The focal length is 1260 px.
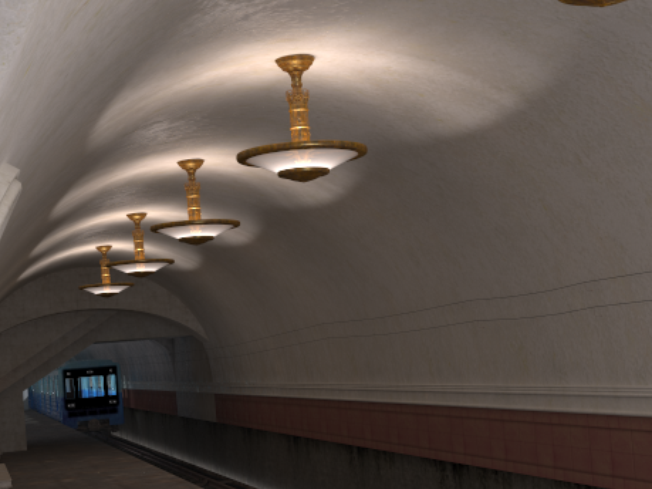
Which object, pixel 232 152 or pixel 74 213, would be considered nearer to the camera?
pixel 232 152

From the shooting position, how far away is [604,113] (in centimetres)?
906

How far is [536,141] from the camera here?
10168 millimetres

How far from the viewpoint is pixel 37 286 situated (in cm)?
2795

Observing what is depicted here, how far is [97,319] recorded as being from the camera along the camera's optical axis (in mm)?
29839

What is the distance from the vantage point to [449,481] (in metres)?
15.4

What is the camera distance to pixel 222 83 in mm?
10308

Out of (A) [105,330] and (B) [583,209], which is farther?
(A) [105,330]

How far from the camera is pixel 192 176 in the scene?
14419 mm

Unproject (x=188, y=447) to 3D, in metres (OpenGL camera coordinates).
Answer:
(-3.72, -5.50, -34.33)

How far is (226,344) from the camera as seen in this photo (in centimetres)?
2714

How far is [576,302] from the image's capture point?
11.4 metres

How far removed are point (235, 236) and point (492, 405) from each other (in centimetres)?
710

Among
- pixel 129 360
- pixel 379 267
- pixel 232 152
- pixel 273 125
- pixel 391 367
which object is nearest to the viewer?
pixel 273 125

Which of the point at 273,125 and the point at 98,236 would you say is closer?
the point at 273,125

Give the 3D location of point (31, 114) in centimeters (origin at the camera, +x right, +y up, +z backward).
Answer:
(-122, 54, -539)

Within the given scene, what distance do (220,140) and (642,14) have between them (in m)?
6.38

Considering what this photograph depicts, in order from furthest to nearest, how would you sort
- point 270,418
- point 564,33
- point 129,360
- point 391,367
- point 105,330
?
1. point 129,360
2. point 105,330
3. point 270,418
4. point 391,367
5. point 564,33

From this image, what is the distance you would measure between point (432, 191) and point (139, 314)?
19.2m

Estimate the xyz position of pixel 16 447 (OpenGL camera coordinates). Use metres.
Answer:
(-7.20, -4.74, -29.86)

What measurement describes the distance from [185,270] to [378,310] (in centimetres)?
896

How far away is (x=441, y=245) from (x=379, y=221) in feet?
3.82

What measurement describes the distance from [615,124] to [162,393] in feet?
97.9
